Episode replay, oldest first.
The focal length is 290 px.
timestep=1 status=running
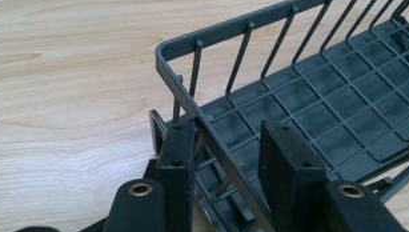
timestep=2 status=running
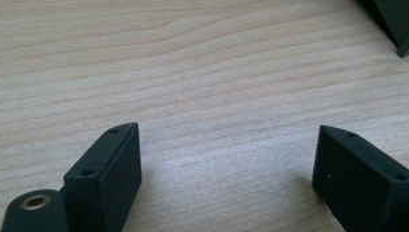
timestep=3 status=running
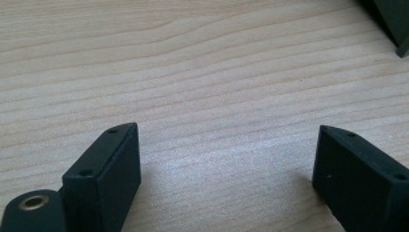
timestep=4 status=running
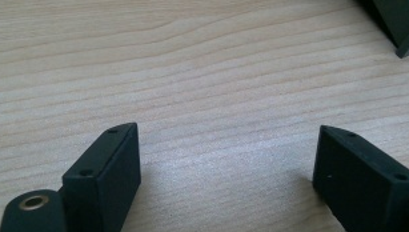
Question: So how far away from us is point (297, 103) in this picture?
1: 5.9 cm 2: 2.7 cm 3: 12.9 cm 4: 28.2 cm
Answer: 3: 12.9 cm

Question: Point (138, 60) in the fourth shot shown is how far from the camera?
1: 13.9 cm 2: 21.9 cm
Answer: 1: 13.9 cm

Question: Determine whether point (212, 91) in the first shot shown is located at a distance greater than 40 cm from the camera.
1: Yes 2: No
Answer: 2: No

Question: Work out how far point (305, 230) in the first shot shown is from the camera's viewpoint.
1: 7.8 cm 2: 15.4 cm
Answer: 1: 7.8 cm

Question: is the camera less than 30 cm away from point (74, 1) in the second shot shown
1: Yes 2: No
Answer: 1: Yes

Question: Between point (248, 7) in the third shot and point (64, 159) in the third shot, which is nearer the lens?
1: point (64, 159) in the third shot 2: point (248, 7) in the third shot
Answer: 1: point (64, 159) in the third shot

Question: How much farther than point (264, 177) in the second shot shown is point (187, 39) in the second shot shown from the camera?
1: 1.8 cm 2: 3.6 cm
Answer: 2: 3.6 cm

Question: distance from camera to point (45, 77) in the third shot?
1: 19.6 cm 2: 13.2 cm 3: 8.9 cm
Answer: 2: 13.2 cm

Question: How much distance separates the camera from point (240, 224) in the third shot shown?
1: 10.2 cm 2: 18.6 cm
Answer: 1: 10.2 cm

